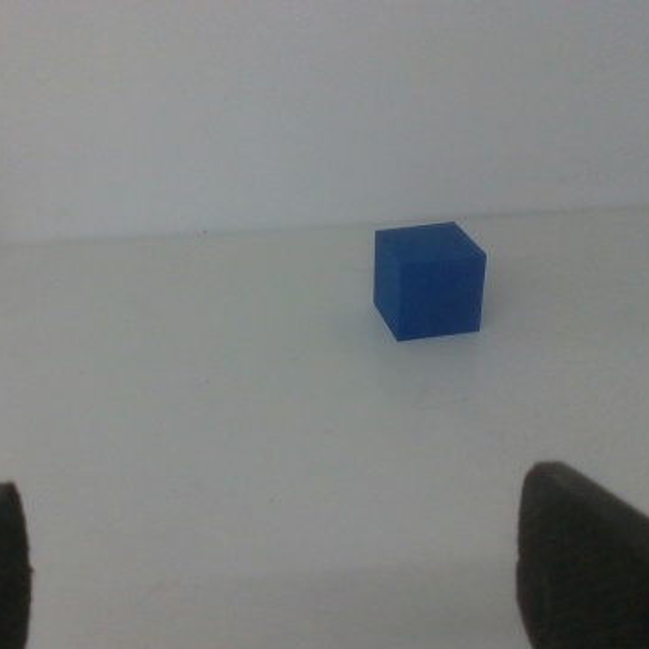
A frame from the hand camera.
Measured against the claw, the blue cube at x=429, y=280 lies right.
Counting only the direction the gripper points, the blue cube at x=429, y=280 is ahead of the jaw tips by 34.3 centimetres.
